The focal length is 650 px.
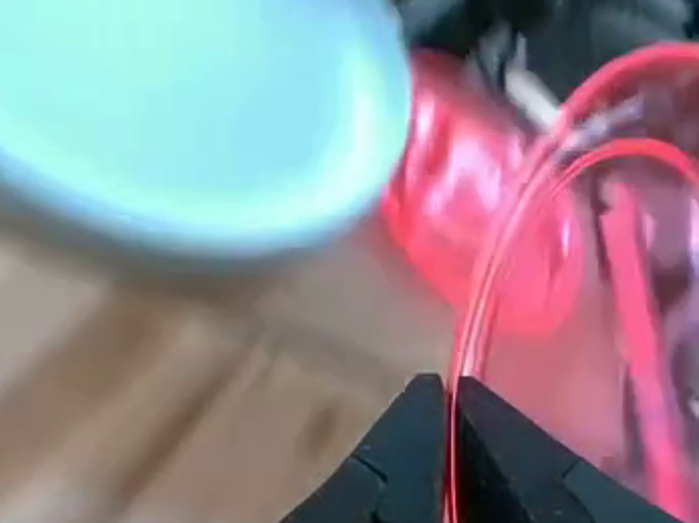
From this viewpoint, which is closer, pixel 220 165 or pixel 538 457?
pixel 538 457

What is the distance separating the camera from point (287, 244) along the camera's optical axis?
217mm

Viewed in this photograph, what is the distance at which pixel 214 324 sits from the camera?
40.8 cm

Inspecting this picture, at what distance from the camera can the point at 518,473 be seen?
0.068m

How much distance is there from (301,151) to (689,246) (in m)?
0.150

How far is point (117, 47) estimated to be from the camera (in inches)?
9.49

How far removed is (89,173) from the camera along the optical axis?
0.191 metres

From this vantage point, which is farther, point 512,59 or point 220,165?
point 512,59

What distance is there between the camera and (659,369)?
159 mm

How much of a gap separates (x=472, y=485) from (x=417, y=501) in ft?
0.070

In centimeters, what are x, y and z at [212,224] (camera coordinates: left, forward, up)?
(4.2, 20.5, 1.1)

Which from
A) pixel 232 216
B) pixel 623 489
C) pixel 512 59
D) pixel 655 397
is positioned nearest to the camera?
pixel 623 489

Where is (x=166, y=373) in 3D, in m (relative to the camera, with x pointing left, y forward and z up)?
(0.103, 0.375, -0.064)

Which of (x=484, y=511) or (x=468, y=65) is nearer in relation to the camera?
(x=484, y=511)

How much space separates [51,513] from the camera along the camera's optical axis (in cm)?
31.1

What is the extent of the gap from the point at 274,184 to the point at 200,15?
8.2 cm

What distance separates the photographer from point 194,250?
0.202 metres

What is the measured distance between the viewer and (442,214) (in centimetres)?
33.4

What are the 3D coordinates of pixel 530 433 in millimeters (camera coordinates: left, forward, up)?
(-23, 79, -21)

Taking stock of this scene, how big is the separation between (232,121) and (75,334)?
0.172m

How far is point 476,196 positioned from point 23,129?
23.6cm

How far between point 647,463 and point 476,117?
0.931 feet

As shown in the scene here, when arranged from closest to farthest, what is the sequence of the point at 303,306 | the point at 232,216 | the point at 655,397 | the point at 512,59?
1. the point at 655,397
2. the point at 232,216
3. the point at 303,306
4. the point at 512,59
